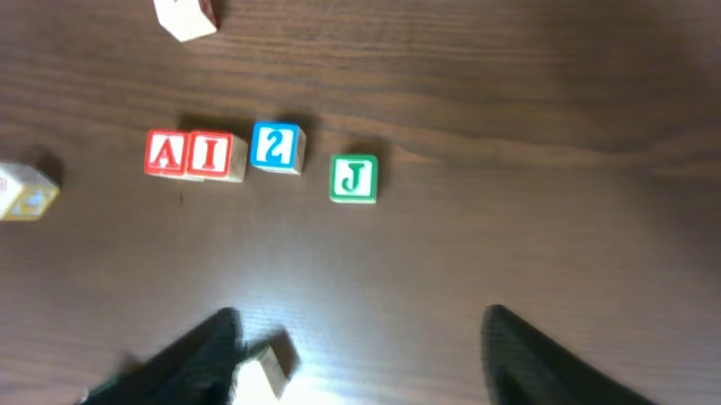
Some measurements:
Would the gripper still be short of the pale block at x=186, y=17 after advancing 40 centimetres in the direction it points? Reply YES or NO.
NO
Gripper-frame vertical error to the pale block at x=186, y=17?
8.3 centimetres up
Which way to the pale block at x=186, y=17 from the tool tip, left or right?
left
